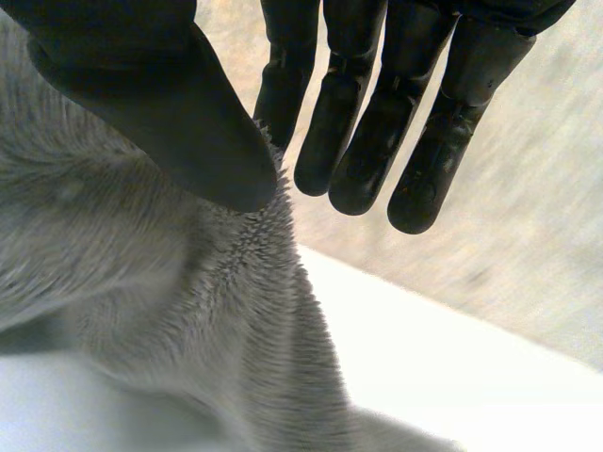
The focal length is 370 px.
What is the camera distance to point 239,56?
749 mm

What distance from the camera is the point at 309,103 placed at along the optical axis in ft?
2.23

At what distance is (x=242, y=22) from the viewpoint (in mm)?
731

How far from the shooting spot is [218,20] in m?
0.75
